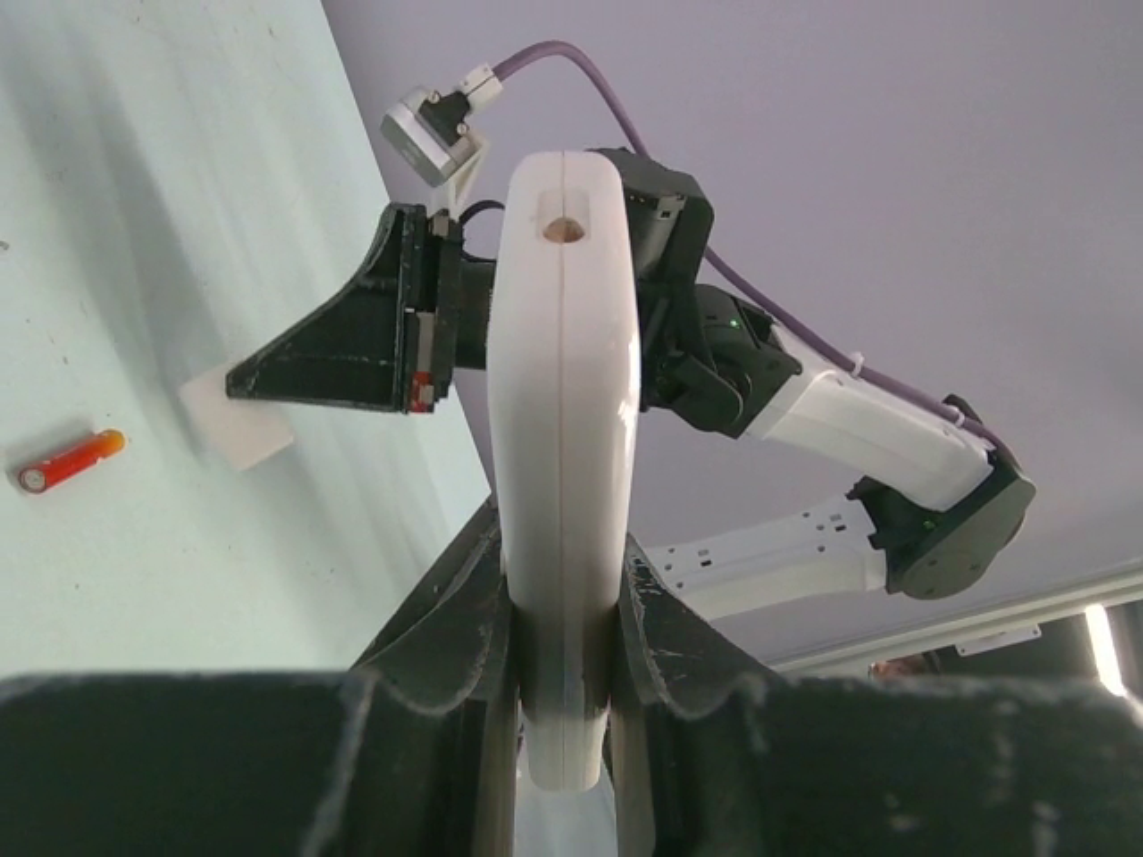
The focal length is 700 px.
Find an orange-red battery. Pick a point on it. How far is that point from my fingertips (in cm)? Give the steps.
Where the fingertips would meet: pixel (568, 517), depth ≈ 14.9 cm
Orange-red battery: pixel (45, 474), depth ≈ 24.7 cm
Ahead = object depth − fingertip depth = 24.7 − 14.9 = 9.8 cm
Right of the fingertips ≈ -18.8 cm
Down from the fingertips ≈ -0.3 cm
Straight-line distance = √(ahead² + right² + down²) = √(9.8² + (-18.8)² + (-0.3)²) = 21.2 cm
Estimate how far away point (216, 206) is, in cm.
42.2
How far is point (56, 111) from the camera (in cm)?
31.7
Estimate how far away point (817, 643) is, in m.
0.950
